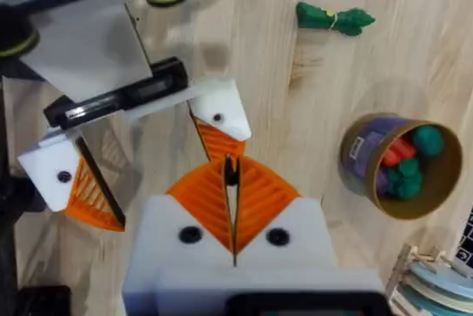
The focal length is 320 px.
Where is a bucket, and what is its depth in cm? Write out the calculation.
Pixel: (369, 137)
Endpoints: (389, 214), (409, 118)
Apparent size = sqrt((409 - 389)^2 + (214 - 118)^2) = 98 px
Real size: about 13.8 cm
Distance from the camera = focal length * real size / apparent size = 320 * 13.8 / 98 = 45.1 cm
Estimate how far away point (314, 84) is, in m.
0.460
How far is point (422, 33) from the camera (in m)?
0.477
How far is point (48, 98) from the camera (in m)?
0.391
